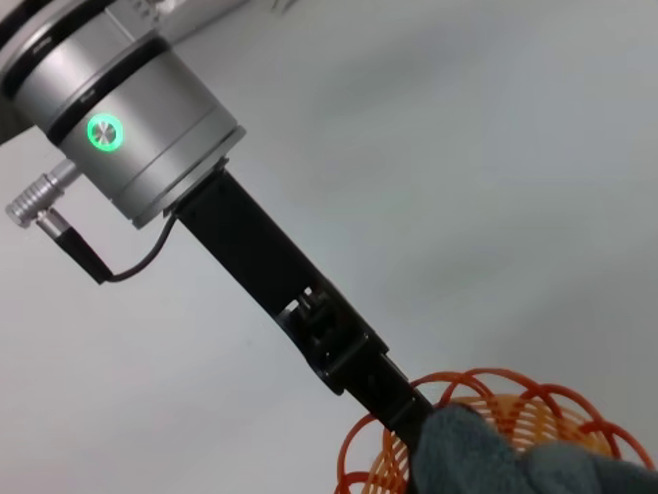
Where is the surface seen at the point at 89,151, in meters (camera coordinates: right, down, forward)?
(-0.074, -0.029, 0.256)

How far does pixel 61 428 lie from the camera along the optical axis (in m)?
0.48

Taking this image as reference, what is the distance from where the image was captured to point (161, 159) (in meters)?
0.25

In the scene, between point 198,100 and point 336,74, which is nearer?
point 198,100

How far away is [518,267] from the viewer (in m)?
0.46

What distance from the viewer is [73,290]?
20.18 inches

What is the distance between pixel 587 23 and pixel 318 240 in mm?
209

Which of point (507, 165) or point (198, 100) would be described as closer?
point (198, 100)

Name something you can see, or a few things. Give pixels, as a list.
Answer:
- basket (487, 406)

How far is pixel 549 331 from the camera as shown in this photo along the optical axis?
0.44 meters

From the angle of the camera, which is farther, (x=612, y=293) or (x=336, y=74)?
(x=336, y=74)

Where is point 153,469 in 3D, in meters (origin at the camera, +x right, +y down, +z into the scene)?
(-0.094, 0.119, 0.452)

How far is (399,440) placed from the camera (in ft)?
0.97

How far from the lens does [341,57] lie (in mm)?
548

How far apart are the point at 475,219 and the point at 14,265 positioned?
11.40 inches

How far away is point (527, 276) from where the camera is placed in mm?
452

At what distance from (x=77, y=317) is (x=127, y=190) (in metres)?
0.27

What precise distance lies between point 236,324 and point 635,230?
0.723 ft
